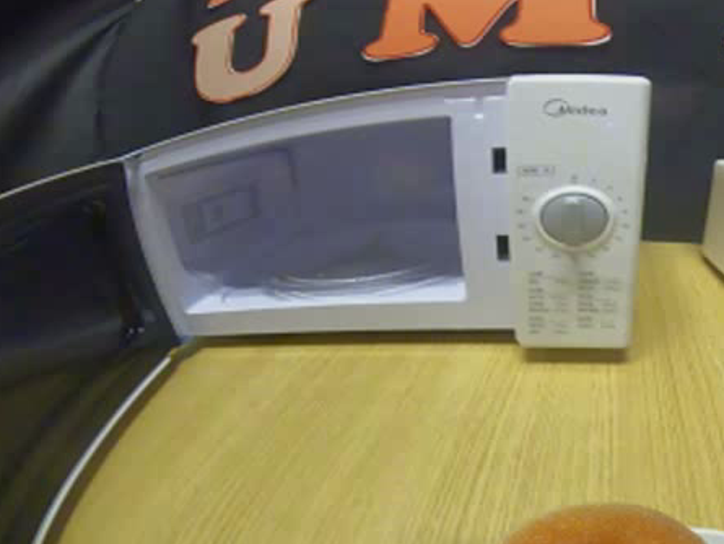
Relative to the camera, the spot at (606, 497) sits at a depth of 204 mm.
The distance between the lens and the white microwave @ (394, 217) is 425 mm.
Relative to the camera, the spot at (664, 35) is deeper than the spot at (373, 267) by 130 mm.
